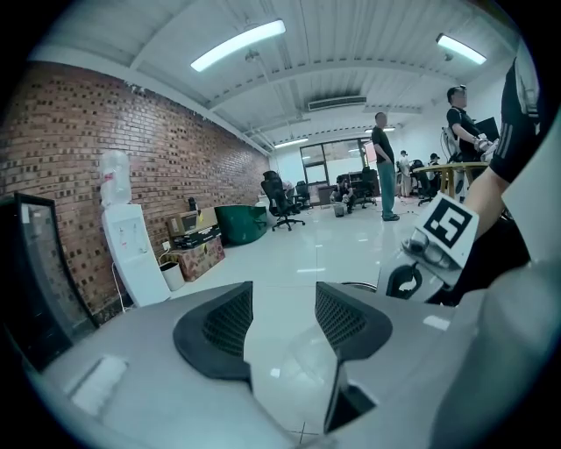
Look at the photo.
For this image, determine the depth of the surface at x=176, y=129. Answer in a sentence.
Answer:
That's 4.6 ft.
Estimate depth: the surface at x=344, y=220. Tell me briefly.
Answer:
Approximately 8.2 ft.
Quick one: the surface at x=246, y=173 or the surface at x=358, y=218, which is farther out from the camera? Answer in a sentence.
Answer:
It's the surface at x=246, y=173.
the depth at the surface at x=175, y=231? Tell me briefly.
Answer:
Depth: 4.2 ft.
How far from the camera would you say the surface at x=259, y=216 is? Tell me briefly.
Answer:
Roughly 8.0 ft.
Distance between the surface at x=289, y=124 and the surface at x=358, y=218 please
Tell me briefly.
Answer:
~10.0 ft
Estimate the camera's range to the surface at x=289, y=124. Tell me briefly.
Answer:
Depth: 10.7 ft.
